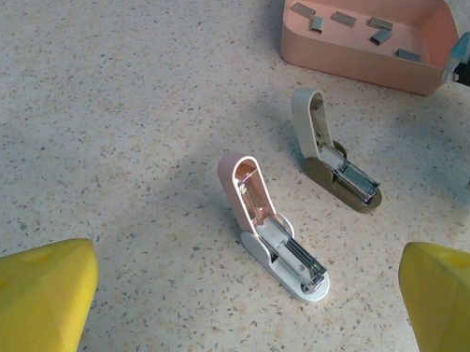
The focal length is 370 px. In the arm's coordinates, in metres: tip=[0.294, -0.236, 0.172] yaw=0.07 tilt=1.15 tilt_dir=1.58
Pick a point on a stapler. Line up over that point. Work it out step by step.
Stapler: pixel (267, 232)
Where the gripper would land: (209, 348)
Error right in the picture ≈ 0.033 m
Error up in the picture ≈ 0.065 m
Picture right, in the arm's axes = (cos(yaw), sin(yaw)) = (cos(0.07), sin(0.07)) = (0.998, 0.070)
Picture up, in the arm's axes = (-sin(yaw), cos(yaw)) = (-0.070, 0.998)
Move = error right * picture right + error up * picture up = 0.033 * (0.998, 0.070) + 0.065 * (-0.070, 0.998) = (0.028, 0.067) m
Target = tip + move = (0.294, -0.236) + (0.028, 0.067) = (0.322, -0.169) m
Length of the move = sqrt(0.028^2 + 0.067^2) = 0.073 m
Lined up before moving (within 0.02 m)? 0.073 >= 0.02, so no
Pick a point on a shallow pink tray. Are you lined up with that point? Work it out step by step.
Shallow pink tray: pixel (342, 50)
Where the gripper would land: (209, 348)
Error right in the picture ≈ 0.104 m
Error up in the picture ≈ 0.235 m
Picture right, in the arm's axes = (cos(yaw), sin(yaw)) = (cos(0.07), sin(0.07)) = (0.998, 0.070)
Picture up, in the arm's axes = (-sin(yaw), cos(yaw)) = (-0.070, 0.998)
Move = error right * picture right + error up * picture up = 0.104 * (0.998, 0.070) + 0.235 * (-0.070, 0.998) = (0.087, 0.242) m
Target = tip + move = (0.294, -0.236) + (0.087, 0.242) = (0.381, 0.006) m
Length of the move = sqrt(0.087^2 + 0.242^2) = 0.257 m
Lined up (within 0.02 m)? 0.257 >= 0.02, so no
